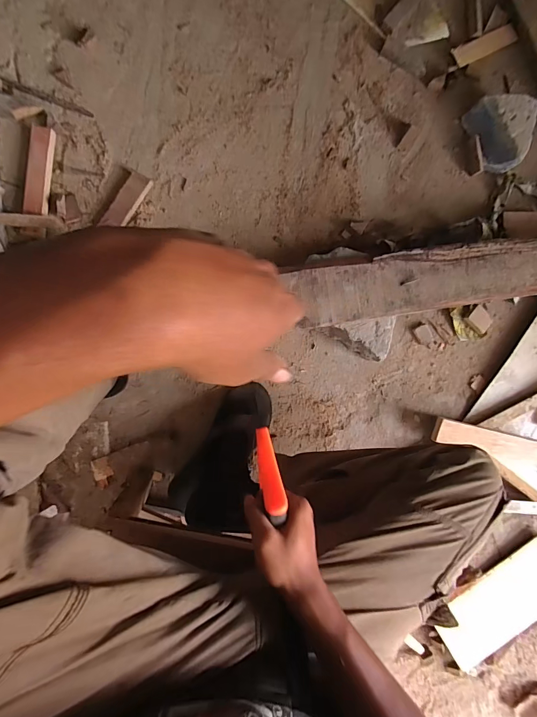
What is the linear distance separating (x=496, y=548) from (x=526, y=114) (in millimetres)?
940

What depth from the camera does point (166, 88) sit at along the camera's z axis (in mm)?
681

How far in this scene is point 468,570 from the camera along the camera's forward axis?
797 millimetres

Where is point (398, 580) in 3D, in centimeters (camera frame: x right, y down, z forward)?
(16.8, 28.6, 45.1)

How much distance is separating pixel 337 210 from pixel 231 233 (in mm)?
230

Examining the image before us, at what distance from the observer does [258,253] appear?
710 millimetres

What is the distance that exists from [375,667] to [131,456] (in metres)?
0.516

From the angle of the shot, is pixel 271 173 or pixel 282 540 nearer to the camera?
pixel 282 540

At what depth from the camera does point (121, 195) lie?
65.5 cm

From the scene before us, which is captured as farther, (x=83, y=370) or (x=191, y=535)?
(x=191, y=535)

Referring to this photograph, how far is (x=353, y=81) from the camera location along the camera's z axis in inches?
28.85

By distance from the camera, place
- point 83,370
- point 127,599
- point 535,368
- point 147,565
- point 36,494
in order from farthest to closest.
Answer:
point 535,368 → point 36,494 → point 147,565 → point 127,599 → point 83,370

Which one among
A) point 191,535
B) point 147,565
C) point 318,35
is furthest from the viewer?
point 318,35

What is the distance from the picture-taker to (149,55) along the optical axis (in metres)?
0.673

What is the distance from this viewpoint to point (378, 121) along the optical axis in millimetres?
739

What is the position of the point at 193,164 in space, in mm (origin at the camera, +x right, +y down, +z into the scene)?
(-149, -383, 692)

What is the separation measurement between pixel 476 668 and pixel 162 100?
4.768 ft

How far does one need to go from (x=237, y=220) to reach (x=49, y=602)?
654mm

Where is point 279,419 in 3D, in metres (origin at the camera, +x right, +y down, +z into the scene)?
(0.023, 0.128, 0.730)

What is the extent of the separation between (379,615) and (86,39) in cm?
105.0

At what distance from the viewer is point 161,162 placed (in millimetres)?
682

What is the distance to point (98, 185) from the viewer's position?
2.192 feet

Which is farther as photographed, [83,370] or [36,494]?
[36,494]
